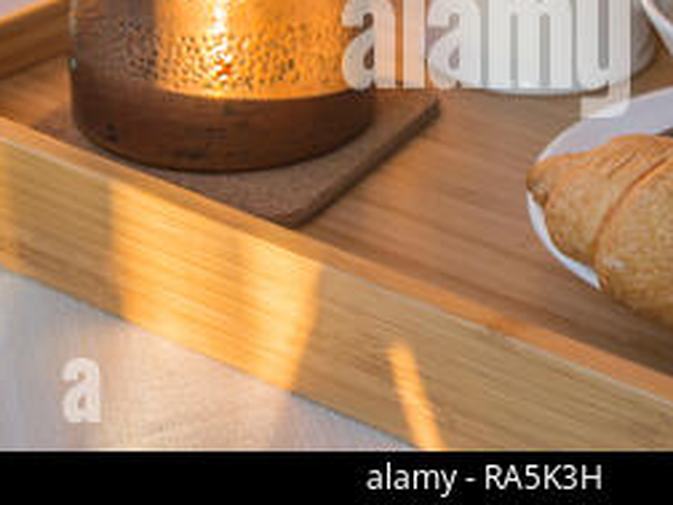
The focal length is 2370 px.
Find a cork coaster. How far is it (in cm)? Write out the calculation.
Location: (297, 177)
Edge pixels: (41, 129), (436, 113)
Size in pixels = √((436 - 41)² + (129 - 113)²) = 395 px
Actual size ≈ 10.2 cm
Distance = focal length · actual size / size in pixels = 2370 · 10.2 / 395 = 61.2 cm
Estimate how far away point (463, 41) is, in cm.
67.0
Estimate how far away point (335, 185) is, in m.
0.61
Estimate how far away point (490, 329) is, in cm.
50.1
